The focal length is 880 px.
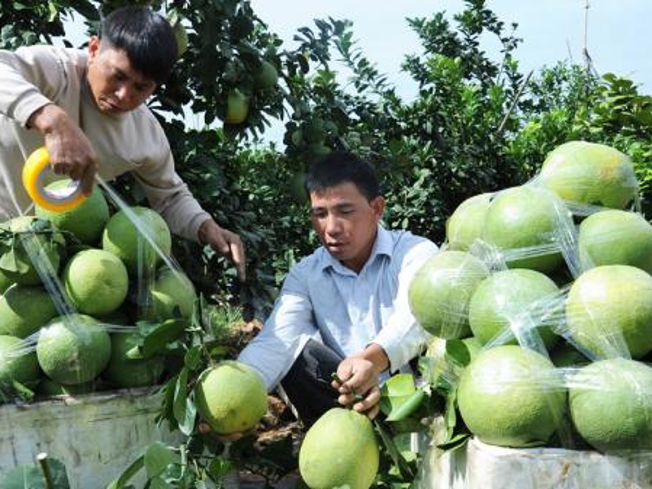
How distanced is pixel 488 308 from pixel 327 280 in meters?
1.11

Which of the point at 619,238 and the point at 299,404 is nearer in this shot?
the point at 619,238

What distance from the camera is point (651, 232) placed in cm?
175

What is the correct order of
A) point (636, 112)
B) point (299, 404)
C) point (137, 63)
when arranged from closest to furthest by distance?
point (137, 63) → point (299, 404) → point (636, 112)

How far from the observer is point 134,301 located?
7.34 feet

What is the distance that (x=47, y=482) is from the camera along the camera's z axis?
1.86m

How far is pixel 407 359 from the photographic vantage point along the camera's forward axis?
2.30m

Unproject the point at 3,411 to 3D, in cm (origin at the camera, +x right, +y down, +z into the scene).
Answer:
(-74, 38, 202)

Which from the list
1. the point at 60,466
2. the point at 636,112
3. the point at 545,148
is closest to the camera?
the point at 60,466

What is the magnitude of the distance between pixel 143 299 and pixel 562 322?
3.53 ft

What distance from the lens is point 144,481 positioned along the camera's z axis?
6.92ft

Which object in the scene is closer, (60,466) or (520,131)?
(60,466)

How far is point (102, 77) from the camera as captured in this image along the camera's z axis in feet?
7.86

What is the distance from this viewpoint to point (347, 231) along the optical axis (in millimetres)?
2639

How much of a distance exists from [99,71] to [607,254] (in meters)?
1.44

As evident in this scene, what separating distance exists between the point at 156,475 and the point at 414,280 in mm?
708

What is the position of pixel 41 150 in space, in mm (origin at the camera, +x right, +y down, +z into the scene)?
(-688, -228, 2122)

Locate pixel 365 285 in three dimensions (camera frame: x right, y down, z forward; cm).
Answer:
(12, 13, 274)

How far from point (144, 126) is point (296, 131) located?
105cm

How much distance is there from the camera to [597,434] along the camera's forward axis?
149 cm

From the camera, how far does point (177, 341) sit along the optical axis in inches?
83.2

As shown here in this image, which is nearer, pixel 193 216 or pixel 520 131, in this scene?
pixel 193 216

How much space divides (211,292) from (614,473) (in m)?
2.53
